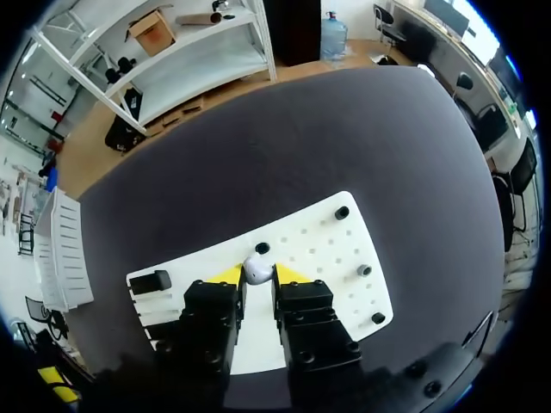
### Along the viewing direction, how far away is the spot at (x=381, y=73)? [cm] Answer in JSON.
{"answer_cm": 20.9}

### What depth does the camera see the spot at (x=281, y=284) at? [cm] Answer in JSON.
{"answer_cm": 8.7}

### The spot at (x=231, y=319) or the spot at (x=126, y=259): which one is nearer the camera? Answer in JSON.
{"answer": "spot at (x=231, y=319)"}

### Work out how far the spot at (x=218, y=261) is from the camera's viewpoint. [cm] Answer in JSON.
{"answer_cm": 17.2}

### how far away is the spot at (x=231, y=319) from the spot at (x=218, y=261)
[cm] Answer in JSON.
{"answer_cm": 11.1}

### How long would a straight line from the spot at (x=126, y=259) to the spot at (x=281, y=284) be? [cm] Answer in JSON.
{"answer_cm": 23.4}

